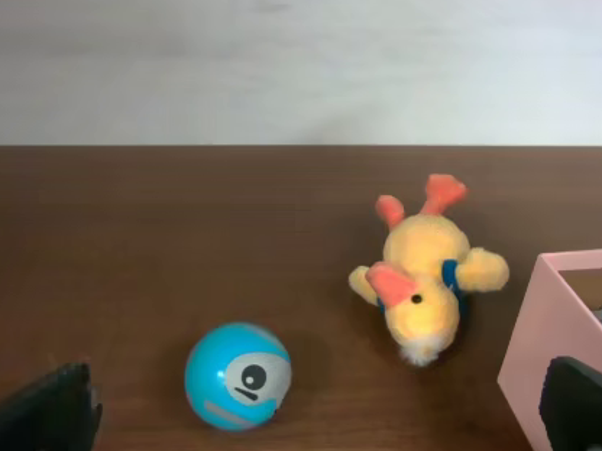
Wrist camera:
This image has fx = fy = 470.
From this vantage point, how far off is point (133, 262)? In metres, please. 0.409 metres
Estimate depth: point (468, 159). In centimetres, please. 58.5 centimetres
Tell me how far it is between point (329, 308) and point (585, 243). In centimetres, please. 26.1 centimetres
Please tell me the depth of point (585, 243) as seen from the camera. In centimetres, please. 42.9 centimetres
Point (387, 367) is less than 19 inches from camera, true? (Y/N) Y
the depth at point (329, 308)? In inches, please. 14.1 inches
